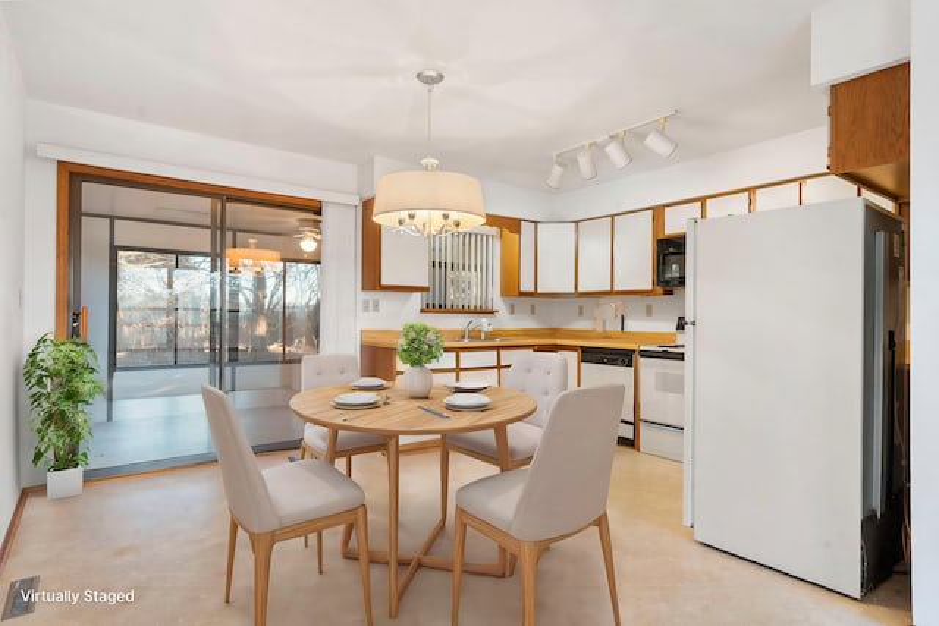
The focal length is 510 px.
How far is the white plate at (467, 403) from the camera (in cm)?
221.1
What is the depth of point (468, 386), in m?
2.621
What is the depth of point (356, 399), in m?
2.229
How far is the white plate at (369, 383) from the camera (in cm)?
268.4
